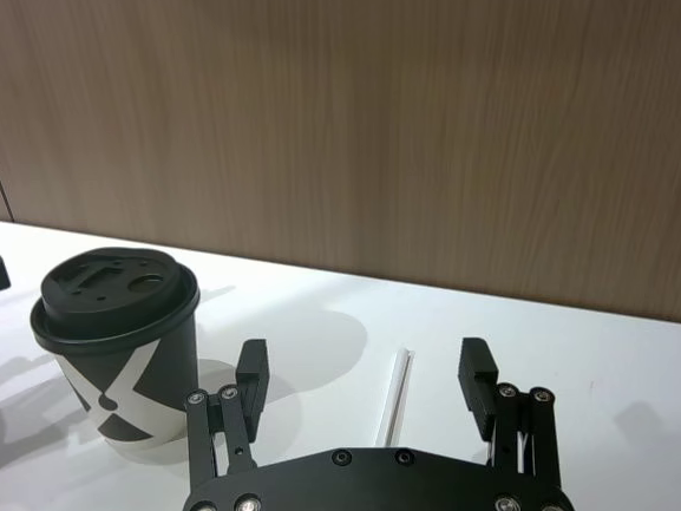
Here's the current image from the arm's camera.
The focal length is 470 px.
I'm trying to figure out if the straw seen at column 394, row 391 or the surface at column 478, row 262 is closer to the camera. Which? The straw seen at column 394, row 391.
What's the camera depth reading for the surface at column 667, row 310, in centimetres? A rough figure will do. ~39 centimetres.
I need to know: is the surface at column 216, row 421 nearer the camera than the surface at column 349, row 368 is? Yes.
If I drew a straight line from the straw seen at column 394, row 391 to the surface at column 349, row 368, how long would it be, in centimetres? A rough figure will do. ~4 centimetres.
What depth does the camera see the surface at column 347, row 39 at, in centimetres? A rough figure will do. ~37 centimetres.
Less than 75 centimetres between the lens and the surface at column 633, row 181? Yes.
